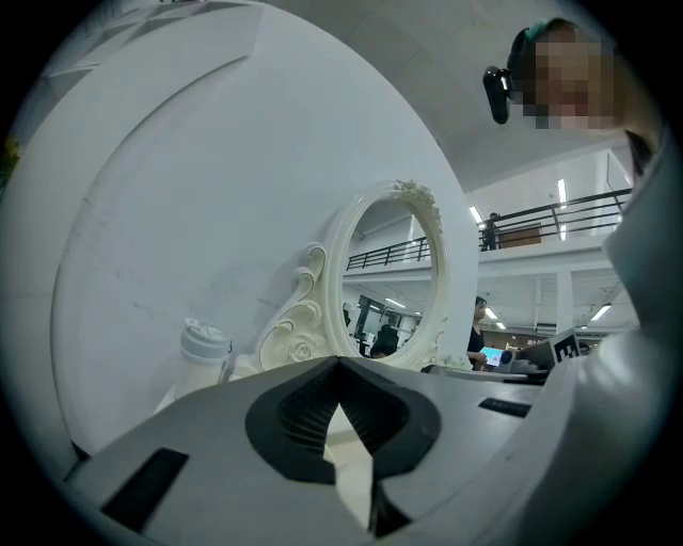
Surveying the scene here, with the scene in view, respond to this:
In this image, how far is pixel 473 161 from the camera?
317.0cm

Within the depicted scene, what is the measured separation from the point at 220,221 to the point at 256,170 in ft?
0.553

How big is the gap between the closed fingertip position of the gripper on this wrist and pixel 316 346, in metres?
0.274

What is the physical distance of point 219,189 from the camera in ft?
1.020

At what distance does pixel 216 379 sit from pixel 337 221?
436mm

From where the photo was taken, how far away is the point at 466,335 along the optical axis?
0.877 metres

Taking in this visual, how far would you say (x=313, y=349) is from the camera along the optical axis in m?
0.336

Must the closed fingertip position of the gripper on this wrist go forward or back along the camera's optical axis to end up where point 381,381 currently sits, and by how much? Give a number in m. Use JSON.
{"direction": "back", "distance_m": 0.039}

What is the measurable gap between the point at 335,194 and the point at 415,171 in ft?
1.763

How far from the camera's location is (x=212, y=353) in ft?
0.667

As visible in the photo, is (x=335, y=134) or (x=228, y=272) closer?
(x=228, y=272)

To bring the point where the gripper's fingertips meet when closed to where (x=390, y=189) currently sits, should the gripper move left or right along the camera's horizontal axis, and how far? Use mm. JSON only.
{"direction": "right", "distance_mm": 152}

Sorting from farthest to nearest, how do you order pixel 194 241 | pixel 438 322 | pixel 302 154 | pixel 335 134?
pixel 438 322, pixel 335 134, pixel 302 154, pixel 194 241

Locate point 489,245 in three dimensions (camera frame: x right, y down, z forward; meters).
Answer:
(3.400, -0.603, 2.903)

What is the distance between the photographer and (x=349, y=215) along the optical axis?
407 mm

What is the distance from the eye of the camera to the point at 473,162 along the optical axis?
3.192m

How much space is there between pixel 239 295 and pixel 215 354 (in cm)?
14.8

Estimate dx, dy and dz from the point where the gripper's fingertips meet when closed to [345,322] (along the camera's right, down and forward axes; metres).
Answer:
(0.001, 0.068, 0.265)

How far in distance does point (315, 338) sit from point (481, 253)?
3.781 meters

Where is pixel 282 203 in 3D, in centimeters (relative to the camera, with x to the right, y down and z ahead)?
(-15.4, -18.0, 38.7)

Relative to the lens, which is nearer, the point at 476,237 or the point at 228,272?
the point at 228,272

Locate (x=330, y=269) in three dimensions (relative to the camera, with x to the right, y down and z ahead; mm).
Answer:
(-25, -6, 363)

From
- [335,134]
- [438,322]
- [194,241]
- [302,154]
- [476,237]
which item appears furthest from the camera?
[476,237]

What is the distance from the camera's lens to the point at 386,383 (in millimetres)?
68

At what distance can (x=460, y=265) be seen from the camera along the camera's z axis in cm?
85.1

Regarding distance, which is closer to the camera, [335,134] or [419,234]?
[335,134]

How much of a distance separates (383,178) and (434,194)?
0.407 meters
